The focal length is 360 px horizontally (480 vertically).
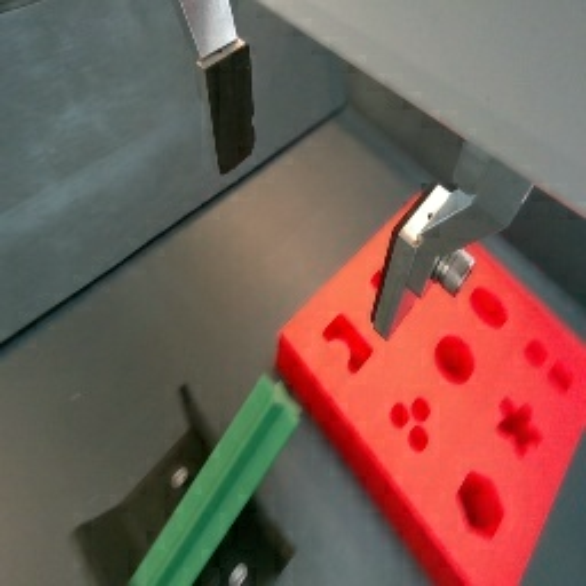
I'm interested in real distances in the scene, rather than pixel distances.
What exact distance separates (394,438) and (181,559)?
0.572 ft

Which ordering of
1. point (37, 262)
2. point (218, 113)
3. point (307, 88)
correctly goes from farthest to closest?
point (307, 88) > point (37, 262) > point (218, 113)

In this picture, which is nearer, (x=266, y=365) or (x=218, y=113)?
(x=218, y=113)

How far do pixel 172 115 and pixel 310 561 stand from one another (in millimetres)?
378

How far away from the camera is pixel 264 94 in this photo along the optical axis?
0.486 m

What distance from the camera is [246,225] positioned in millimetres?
440

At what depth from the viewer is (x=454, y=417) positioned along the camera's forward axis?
1.004 feet

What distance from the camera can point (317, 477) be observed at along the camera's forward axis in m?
0.321

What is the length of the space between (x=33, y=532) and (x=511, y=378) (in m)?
0.420

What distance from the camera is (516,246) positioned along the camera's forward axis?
0.466 m

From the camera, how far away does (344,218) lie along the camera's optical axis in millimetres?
463

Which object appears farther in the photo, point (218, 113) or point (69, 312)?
point (69, 312)

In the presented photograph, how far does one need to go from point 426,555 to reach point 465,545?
0.106 feet

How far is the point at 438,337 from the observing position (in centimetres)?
34.0

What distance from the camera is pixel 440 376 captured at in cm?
32.2

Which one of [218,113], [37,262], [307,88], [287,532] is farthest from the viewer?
[307,88]

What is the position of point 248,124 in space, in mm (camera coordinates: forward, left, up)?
(159, 17, 56)

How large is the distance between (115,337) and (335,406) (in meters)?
0.224

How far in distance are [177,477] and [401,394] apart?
0.198m

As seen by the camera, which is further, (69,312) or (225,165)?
(69,312)

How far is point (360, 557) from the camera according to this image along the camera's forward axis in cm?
29.6

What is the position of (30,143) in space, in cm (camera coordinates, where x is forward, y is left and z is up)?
(34.4, 24.9, 10.9)

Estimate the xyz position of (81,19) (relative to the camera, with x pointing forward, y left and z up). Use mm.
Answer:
(365, 212, 212)
